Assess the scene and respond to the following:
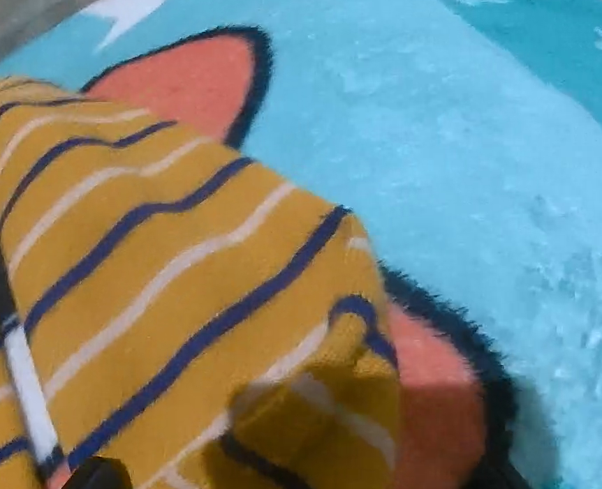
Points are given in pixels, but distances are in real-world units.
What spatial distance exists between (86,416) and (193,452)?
0.034m

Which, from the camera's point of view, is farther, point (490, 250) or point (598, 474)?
point (490, 250)

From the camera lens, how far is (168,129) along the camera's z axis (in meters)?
0.156

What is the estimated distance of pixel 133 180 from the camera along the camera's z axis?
130 mm

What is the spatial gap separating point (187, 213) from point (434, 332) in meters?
0.081

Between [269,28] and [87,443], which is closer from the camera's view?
[87,443]

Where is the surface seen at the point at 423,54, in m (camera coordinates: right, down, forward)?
(0.055, -0.090, 0.180)

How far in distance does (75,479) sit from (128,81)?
18.6 centimetres

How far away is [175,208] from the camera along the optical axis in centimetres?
12.9

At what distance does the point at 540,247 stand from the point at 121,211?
0.435 ft

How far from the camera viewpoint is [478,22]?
19.5cm

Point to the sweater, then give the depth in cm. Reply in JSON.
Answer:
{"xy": [135, 358], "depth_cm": 10.7}

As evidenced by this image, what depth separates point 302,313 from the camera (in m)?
0.114

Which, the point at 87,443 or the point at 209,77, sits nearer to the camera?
the point at 87,443

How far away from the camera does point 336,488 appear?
8.4 centimetres

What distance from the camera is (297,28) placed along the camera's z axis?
199 mm

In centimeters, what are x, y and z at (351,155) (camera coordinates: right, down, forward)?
(1.8, -3.2, 15.3)

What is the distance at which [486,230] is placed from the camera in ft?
0.431
